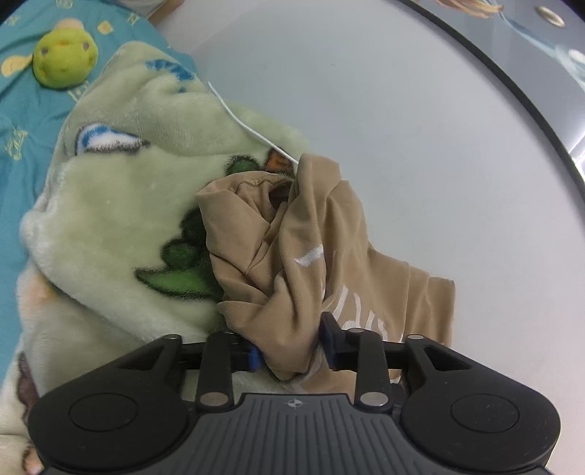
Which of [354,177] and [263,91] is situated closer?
[354,177]

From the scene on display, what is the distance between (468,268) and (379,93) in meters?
0.464

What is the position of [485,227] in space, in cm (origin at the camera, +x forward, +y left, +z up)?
(45.0, -37.8, 5.7)

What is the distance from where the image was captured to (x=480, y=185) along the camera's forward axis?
459mm

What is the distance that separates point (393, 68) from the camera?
561 mm

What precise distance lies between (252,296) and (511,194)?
57.3 centimetres

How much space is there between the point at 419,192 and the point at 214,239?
0.497 metres

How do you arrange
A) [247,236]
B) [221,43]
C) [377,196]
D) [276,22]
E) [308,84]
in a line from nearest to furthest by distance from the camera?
[247,236], [377,196], [308,84], [276,22], [221,43]

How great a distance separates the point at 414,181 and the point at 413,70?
326 millimetres

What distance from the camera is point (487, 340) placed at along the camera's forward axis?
420 millimetres

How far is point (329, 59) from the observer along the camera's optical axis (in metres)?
0.646

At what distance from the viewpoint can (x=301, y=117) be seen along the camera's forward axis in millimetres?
661

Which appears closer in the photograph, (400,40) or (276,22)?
(400,40)

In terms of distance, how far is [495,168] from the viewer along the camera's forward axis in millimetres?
444

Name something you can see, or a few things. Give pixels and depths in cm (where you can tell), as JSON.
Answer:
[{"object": "white cord", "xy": [261, 137]}, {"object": "crumpled tan garment", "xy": [292, 240]}, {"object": "pale green fleece blanket", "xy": [121, 204], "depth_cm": 14.5}, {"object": "yellow-green plush toy", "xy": [65, 54]}, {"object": "blue printed sheet", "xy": [22, 121]}, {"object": "pale wall", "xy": [420, 109], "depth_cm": 52.7}]

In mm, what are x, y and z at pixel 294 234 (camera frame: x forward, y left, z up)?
(142, 1, 11)

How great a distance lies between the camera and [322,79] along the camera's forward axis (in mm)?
648

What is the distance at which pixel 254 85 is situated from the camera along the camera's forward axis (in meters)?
0.754
